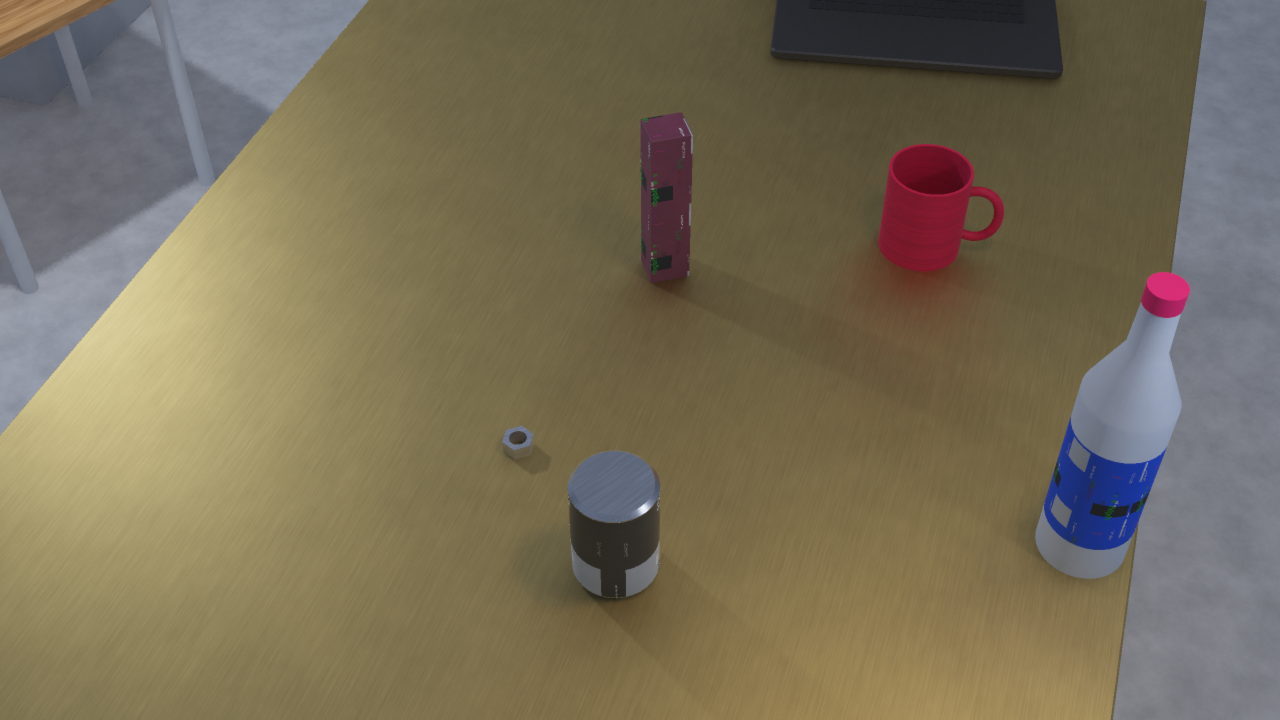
1. How far into the scene is the box near 666,196, counting from the camera (meters)? Return JSON.
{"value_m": 1.43}
2. Straight-line distance, point 976,190 to point 941,159 (meters)? Return JSON.
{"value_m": 0.06}
3. From the camera, how far is the bottle near 1115,441 (meters)? Return JSON.
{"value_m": 1.13}
4. How much distance separates the camera from point 210,128 (meters)? Return JSON.
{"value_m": 2.87}
5. How far from the camera would you say point 814,334 is (meters)? Return JSON.
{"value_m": 1.46}
6. Does the can near 614,523 lie beyond 0.57m of the camera? Return JSON.
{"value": true}
7. What's the camera depth reading for the nut near 518,436 (meters)? Return JSON.
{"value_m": 1.36}
